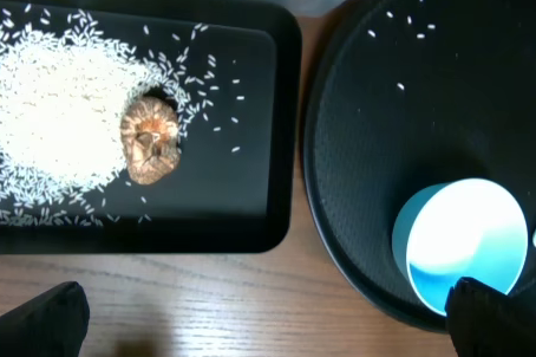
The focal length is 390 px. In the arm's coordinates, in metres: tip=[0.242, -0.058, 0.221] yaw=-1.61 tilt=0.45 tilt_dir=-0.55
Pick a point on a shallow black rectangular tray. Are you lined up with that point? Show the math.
Shallow black rectangular tray: at (220, 209)
Spot straight below the gripper: (203, 186)
Error right in the picture ~ 0.014 m
Error up in the picture ~ -0.019 m
Picture right, in the arm's axes = (cos(yaw), sin(yaw)) = (cos(-1.61), sin(-1.61)) = (-0.039, -0.999)
Picture up, in the arm's axes = (-sin(yaw), cos(yaw)) = (0.999, -0.039)
Move = error right * picture right + error up * picture up = 0.014 * (-0.039, -0.999) + (-0.019) * (0.999, -0.039) = (-0.020, -0.013) m
Goal = tip + move = (0.242, -0.058) + (-0.020, -0.013) = (0.222, -0.071) m
Length of the move = sqrt((-0.020)**2 + (-0.013)**2) = 0.024 m
Lined up (within 0.02 m)? 0.024 >= 0.02, so no
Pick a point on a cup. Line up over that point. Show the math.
Cup: at (461, 229)
Spot straight below the gripper: (203, 186)
Error right in the picture ~ 0.239 m
Error up in the picture ~ -0.043 m
Picture right, in the arm's axes = (cos(yaw), sin(yaw)) = (cos(-1.61), sin(-1.61)) = (-0.039, -0.999)
Picture up, in the arm's axes = (-sin(yaw), cos(yaw)) = (0.999, -0.039)
Move = error right * picture right + error up * picture up = 0.239 * (-0.039, -0.999) + (-0.043) * (0.999, -0.039) = (-0.052, -0.237) m
Goal = tip + move = (0.242, -0.058) + (-0.052, -0.237) = (0.190, -0.295) m
Length of the move = sqrt((-0.052)**2 + (-0.237)**2) = 0.243 m
Lined up already (within 0.02 m)? 0.243 >= 0.02, so no
